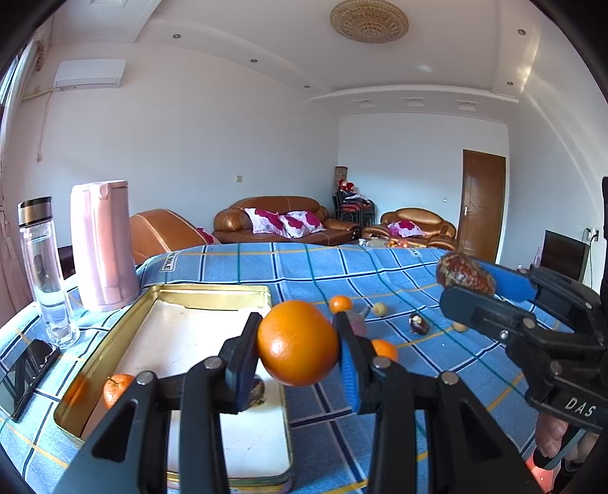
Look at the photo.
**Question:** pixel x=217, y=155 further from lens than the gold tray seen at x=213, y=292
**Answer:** yep

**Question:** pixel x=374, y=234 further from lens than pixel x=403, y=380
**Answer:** yep

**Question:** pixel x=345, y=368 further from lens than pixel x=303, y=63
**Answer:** nope

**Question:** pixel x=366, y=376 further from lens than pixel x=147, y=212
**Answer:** nope

